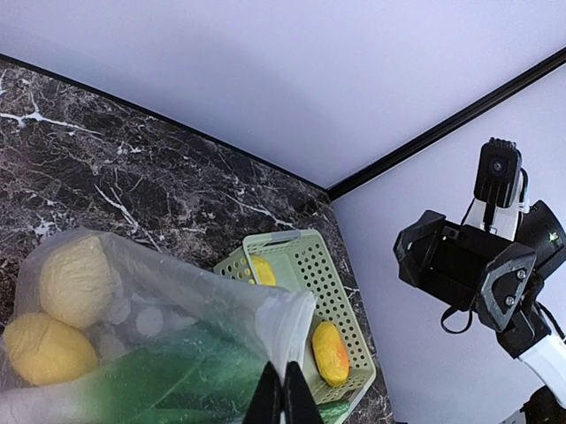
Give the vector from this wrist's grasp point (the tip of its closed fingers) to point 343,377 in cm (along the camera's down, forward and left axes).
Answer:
(22.6, 36.4, -11.4)

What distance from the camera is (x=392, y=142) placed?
78.5 cm

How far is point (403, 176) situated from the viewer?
82.0 centimetres

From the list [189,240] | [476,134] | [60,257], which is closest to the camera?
[60,257]

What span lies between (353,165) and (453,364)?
24.12 inches

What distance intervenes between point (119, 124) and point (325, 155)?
1.679ft

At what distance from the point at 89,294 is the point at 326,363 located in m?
0.390

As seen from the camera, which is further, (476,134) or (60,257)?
(476,134)

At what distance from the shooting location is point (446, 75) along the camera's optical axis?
580 millimetres

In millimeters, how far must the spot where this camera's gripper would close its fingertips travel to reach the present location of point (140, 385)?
162

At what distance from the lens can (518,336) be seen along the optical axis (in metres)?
0.223

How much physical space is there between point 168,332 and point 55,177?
0.796 ft

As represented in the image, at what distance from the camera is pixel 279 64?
49.1cm

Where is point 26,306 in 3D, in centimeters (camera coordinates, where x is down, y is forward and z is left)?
(8.6, 20.5, 22.9)

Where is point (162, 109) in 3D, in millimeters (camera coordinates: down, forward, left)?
(-190, 506, 206)

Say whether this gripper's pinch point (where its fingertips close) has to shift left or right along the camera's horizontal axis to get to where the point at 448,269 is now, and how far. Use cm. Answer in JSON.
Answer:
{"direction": "right", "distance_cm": 14.0}

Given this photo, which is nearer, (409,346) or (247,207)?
(247,207)

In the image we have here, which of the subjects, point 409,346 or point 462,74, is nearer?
point 462,74

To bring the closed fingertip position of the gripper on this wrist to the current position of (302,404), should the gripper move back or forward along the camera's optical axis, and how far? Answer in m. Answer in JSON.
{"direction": "back", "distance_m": 0.027}

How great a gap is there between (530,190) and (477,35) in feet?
1.303

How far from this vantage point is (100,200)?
1.110 ft

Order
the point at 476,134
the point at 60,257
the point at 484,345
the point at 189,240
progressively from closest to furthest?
the point at 60,257 < the point at 189,240 < the point at 484,345 < the point at 476,134

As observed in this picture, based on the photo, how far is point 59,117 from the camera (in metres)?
0.329

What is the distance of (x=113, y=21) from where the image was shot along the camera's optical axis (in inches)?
13.09

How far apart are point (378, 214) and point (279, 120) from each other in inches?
16.60

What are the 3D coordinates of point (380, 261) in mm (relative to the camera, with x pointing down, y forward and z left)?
(135, 816, -297)

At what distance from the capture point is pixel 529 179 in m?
0.579
